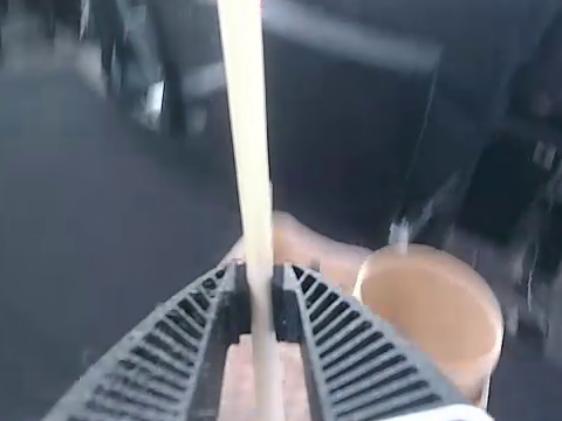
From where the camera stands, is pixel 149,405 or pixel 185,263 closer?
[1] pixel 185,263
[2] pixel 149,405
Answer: [2] pixel 149,405
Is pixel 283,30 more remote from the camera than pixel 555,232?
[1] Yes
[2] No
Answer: [2] No
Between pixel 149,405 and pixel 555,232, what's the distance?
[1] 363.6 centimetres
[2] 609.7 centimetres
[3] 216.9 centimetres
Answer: [3] 216.9 centimetres
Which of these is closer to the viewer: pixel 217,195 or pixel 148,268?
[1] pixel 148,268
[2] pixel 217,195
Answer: [1] pixel 148,268
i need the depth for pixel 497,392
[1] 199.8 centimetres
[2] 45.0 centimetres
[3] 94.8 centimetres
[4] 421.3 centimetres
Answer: [2] 45.0 centimetres
